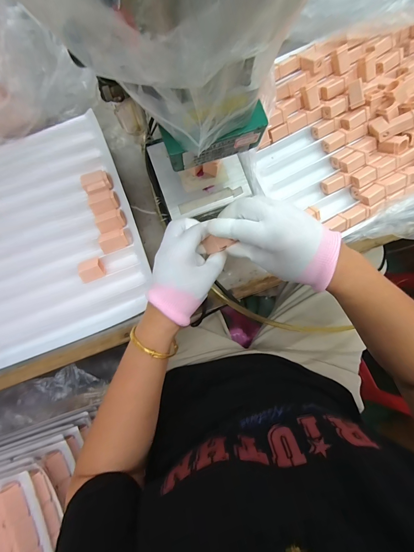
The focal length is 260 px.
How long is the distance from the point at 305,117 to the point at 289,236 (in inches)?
11.41

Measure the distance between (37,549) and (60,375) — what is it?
11.17 inches

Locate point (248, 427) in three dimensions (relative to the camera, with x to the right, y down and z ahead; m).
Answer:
(0.044, 0.164, 0.283)

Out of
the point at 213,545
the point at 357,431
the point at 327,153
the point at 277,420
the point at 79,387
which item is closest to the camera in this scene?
the point at 213,545

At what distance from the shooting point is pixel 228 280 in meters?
0.413

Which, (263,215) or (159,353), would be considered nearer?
(263,215)

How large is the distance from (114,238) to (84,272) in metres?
0.062

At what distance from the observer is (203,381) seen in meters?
0.398

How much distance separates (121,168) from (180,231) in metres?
0.204

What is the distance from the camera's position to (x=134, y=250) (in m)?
0.384

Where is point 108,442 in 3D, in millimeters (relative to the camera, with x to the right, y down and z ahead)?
(-107, 181, 285)

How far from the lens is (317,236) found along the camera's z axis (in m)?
0.246

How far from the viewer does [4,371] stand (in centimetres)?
39.2

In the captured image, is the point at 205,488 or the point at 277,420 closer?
the point at 205,488

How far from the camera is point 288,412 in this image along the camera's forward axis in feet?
0.934

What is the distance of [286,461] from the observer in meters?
0.241

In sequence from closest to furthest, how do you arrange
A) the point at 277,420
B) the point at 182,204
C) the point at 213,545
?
1. the point at 213,545
2. the point at 277,420
3. the point at 182,204

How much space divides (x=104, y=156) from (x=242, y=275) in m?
0.276

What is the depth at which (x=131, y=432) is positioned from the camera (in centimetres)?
29.1

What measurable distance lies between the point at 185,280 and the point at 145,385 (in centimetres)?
12.6

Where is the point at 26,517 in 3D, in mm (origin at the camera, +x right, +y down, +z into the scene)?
(-221, 295, 321)

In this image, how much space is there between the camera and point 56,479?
37.8 cm
